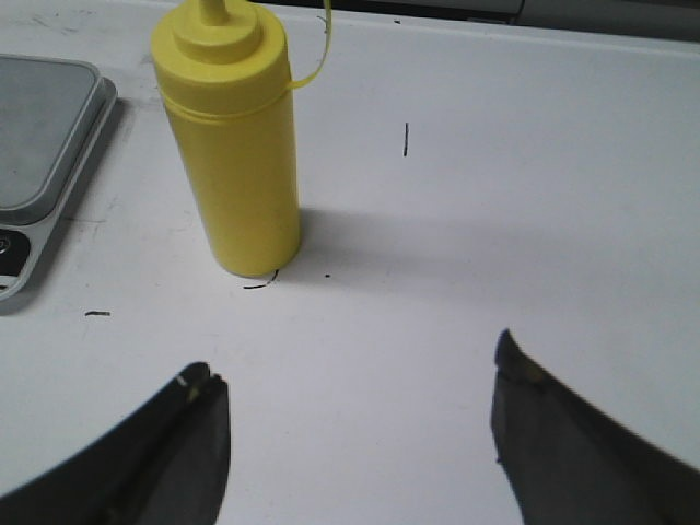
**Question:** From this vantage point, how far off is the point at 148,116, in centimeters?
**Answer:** 44.2 centimeters

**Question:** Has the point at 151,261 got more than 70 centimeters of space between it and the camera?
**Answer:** nope

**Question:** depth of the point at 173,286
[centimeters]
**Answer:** 35.8 centimeters

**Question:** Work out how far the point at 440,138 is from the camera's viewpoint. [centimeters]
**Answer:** 44.4 centimeters

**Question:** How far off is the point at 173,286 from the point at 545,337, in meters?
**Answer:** 0.245 meters

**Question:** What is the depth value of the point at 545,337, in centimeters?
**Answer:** 34.9 centimeters

